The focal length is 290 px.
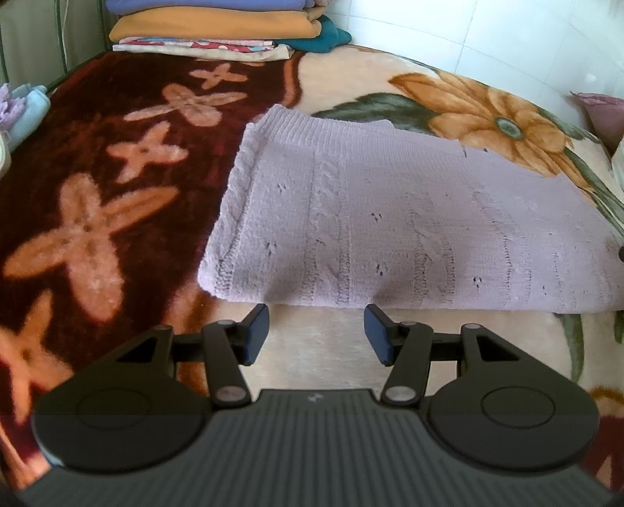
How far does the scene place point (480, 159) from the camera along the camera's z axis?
319mm

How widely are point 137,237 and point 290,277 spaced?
12.9 centimetres

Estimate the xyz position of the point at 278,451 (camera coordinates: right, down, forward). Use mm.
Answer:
(-7, 39, 43)

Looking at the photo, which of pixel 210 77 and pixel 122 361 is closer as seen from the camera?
pixel 122 361

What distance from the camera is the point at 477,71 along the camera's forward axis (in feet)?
2.12

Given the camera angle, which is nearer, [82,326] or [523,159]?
[82,326]

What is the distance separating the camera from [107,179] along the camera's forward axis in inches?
9.13

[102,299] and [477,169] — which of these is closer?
[102,299]

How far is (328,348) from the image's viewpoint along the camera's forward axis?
0.16 meters

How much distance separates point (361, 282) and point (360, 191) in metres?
0.08

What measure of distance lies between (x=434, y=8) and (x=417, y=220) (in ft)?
2.34

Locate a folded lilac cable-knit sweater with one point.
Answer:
(390,218)

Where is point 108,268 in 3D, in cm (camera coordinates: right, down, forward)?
(-15.2, 2.0, 17.3)

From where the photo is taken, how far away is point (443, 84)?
505 millimetres

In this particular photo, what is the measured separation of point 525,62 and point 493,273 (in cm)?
84.4

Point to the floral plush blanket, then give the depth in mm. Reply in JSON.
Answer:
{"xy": [97, 195], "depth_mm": 216}

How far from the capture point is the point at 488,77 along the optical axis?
0.65 metres

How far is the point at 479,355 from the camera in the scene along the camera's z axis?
0.233 ft

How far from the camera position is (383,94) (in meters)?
0.45
